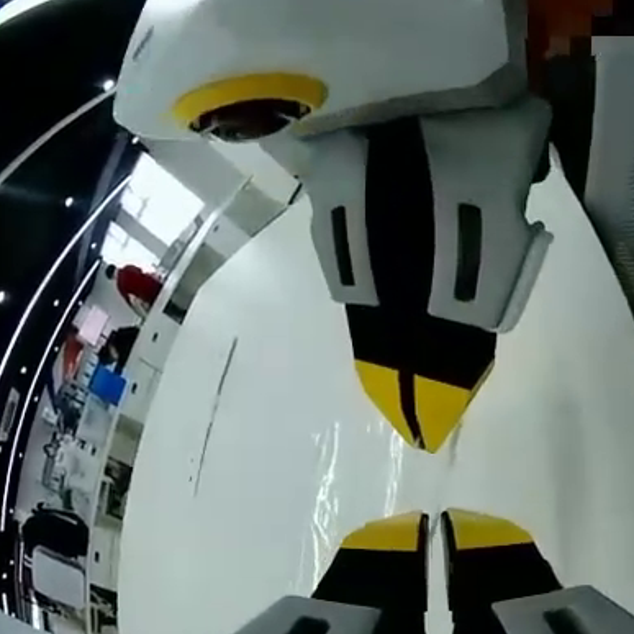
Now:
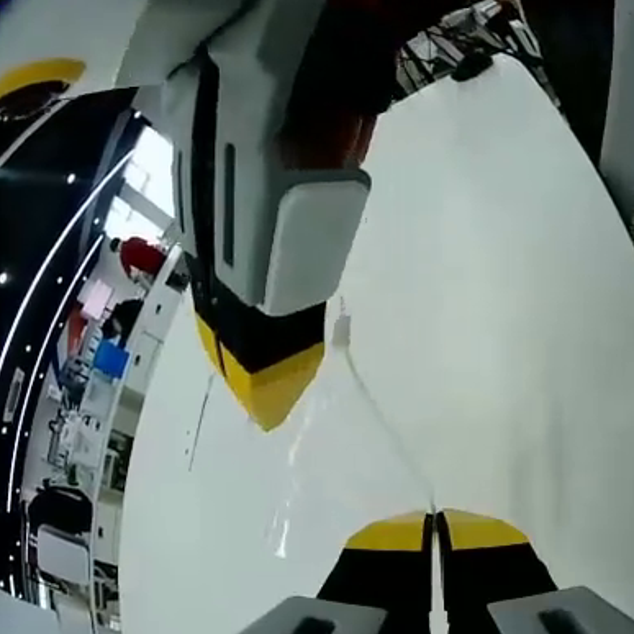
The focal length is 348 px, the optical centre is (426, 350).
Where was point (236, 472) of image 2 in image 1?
[242, 499]
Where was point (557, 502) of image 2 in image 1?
[552, 516]
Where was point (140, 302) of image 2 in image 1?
[136, 329]
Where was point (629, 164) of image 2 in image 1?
[613, 197]
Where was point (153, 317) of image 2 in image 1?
[149, 345]
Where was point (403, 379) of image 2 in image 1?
hidden
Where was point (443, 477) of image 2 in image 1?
[444, 498]
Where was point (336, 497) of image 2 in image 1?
[343, 520]
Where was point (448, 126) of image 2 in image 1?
hidden
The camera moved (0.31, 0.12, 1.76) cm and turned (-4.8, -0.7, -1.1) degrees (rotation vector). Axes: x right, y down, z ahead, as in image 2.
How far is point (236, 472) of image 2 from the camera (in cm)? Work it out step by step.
In image 1: (242, 499)
Lens distortion: too large to triangulate
Depth by eye ~ 33.7 cm
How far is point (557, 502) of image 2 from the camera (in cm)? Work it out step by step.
In image 1: (552, 516)
Lens distortion: too large to triangulate
Depth by eye ~ 16.3 cm
